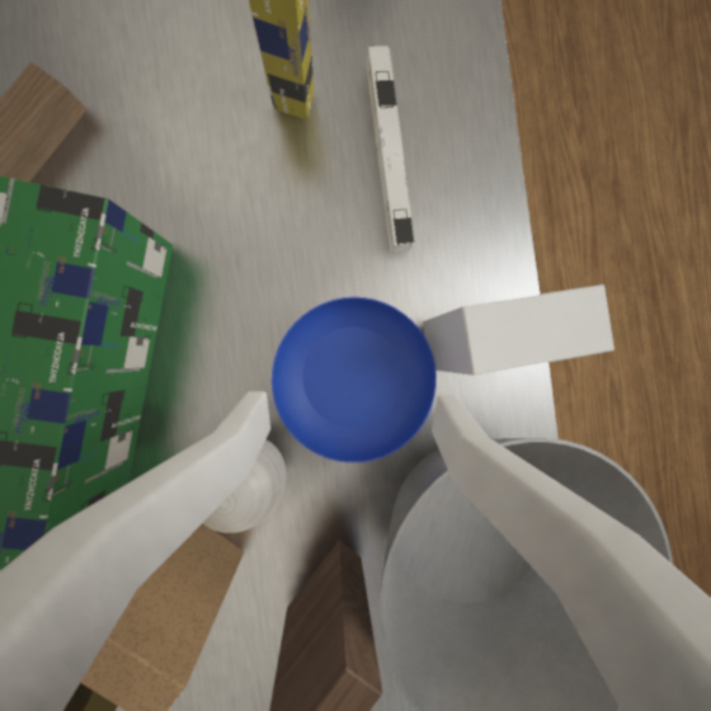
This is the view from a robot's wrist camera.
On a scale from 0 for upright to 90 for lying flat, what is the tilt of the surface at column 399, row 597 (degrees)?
19
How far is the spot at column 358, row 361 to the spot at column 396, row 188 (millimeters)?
132
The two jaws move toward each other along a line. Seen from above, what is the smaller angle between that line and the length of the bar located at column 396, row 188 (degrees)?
81
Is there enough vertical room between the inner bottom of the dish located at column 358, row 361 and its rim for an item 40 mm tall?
nope
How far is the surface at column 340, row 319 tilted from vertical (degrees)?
56
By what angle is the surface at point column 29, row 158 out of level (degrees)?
90
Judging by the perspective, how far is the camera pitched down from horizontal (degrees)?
84
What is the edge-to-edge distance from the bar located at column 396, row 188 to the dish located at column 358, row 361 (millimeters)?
46
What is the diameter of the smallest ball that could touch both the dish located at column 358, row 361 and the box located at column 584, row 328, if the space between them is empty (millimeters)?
5
